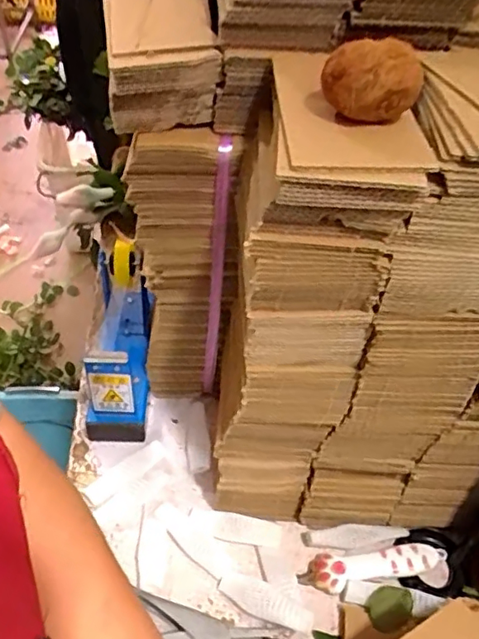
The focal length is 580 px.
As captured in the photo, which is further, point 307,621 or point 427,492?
point 427,492

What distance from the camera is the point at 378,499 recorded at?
506mm

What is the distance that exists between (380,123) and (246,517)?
35.1cm

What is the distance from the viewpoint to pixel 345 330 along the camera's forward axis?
387mm

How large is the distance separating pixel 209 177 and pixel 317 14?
132 mm

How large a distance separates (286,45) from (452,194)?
0.173 meters

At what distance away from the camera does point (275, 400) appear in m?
0.420

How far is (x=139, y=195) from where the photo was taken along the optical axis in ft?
1.590

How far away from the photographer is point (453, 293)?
0.367m

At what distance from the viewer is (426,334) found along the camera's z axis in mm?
386

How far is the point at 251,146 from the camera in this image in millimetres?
448

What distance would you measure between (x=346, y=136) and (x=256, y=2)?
123 millimetres

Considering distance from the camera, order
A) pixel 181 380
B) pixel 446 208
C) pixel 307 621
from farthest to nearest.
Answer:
pixel 181 380
pixel 307 621
pixel 446 208

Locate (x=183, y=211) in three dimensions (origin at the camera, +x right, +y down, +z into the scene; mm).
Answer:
(-47, -89, 490)

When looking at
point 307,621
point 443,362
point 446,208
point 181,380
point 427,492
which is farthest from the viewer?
point 181,380

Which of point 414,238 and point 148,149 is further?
point 148,149

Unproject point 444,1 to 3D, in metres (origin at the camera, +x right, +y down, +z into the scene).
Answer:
(0.127, -0.196, 0.387)

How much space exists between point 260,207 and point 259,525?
306 millimetres

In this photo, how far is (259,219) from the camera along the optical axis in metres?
0.345

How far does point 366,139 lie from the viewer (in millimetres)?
342

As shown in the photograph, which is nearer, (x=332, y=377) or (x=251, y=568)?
(x=332, y=377)

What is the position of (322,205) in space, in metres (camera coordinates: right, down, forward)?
(0.045, -0.062, 0.329)

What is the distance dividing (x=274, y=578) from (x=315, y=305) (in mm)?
261
